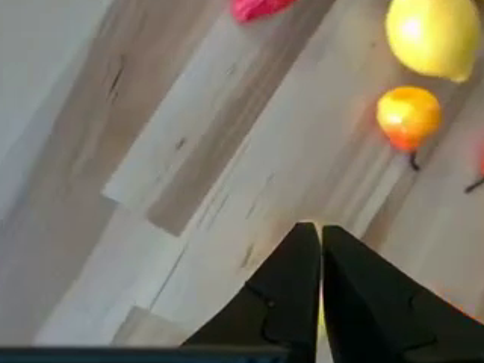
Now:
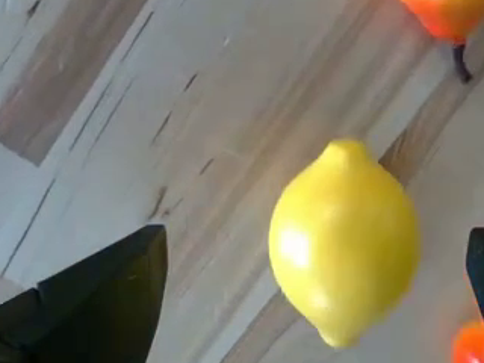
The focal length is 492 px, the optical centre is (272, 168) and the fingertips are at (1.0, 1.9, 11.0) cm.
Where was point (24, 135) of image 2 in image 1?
[170, 219]
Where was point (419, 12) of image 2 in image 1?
[392, 137]
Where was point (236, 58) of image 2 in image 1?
[294, 165]
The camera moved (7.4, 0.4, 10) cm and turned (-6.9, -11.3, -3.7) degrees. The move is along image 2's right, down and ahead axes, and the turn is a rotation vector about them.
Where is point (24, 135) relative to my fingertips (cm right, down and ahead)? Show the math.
Same point in image 1: (170, 219)
Lens distortion: small
Corrected for the turn = (170, 219) rotated by (6.9, 11.3, 3.7) degrees = (268, 156)
Shift in x = 268 − 24 = 244 px
Pixels from centre = 268 − 272 = -4 px
Depth = (focal length × move right − pixels from centre × move ahead) / shift = (492 × 7.4 − (-4) × 10) / 244 = (3640.8 − (-40)) / 244 = 3680.8 / 244 = 15.1 cm
Right of the camera = (x − centre x) × depth / focal length = (24 − 272) × 15.1 / 492 = -7.6 cm
Down from the camera = (y − centre y) × depth / focal length = (135 − 168) × 15.1 / 492 = -1.0 cm
From the fingertips = (right, down, depth) − fingertips = (-7.6, -1.0, 15.1) − (1.0, 1.9, 11.0) = (-8.6, -2.9, 4.1) cm
Between the fingers? no
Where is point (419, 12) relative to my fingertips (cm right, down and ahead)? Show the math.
Same point in image 1: (392, 137)
Lens distortion: small
Corrected for the turn = (392, 137) rotated by (6.9, 11.3, 3.7) degrees = (508, 84)
Shift in x = 508 − 419 = 89 px
Pixels from centre = 508 − 272 = 236 px
Depth = (focal length × move right − pixels from centre × move ahead) / shift = (492 × 7.4 − 236 × 10) / 89 = (3640.8 − 2360) / 89 = 1280.8 / 89 = 14.4 cm
Right of the camera = (x − centre x) × depth / focal length = (419 − 272) × 14.4 / 492 = 4.3 cm
Down from the camera = (y − centre y) × depth / focal length = (12 − 168) × 14.4 / 492 = -4.6 cm
From the fingertips = (right, down, depth) − fingertips = (4.3, -4.6, 14.4) − (1.0, 1.9, 11.0) = (3.3, -6.5, 3.4) cm
Between the fingers? no
